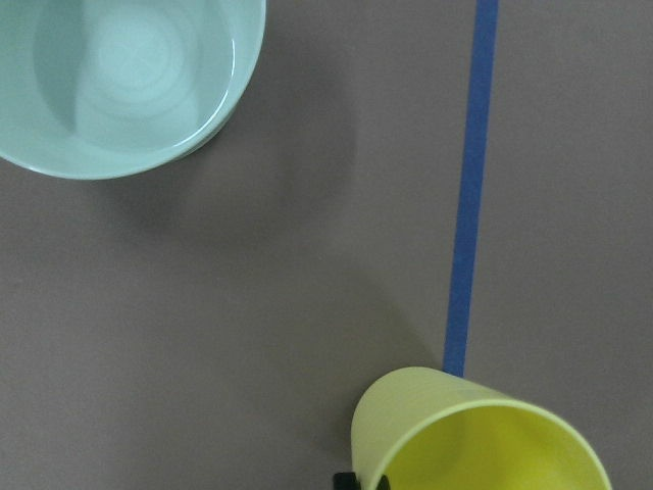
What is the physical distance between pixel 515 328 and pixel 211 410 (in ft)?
0.461

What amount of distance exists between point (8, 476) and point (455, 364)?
7.94 inches

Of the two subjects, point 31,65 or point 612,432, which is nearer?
point 31,65

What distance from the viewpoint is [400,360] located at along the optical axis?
21.2 cm

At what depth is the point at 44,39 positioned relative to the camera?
0.198 metres

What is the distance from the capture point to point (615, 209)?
0.216m

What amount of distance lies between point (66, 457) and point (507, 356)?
0.200 m

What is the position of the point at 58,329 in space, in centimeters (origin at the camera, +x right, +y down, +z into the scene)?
(-11.5, 3.5, 20.4)

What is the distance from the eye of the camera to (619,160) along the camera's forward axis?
0.216 m

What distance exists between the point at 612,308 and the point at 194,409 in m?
0.194

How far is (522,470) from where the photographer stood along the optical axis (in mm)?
190

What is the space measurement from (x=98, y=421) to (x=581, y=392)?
21.6 centimetres

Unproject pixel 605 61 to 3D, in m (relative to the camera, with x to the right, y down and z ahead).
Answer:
(0.126, -0.084, 0.214)

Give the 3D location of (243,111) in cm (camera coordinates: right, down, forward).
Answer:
(-3.6, -5.9, 20.6)

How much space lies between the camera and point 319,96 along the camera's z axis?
0.680 feet

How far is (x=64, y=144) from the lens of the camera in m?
0.191

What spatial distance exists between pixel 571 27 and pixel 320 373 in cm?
19.2

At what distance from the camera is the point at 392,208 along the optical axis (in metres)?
0.210

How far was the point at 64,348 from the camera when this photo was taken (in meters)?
0.204
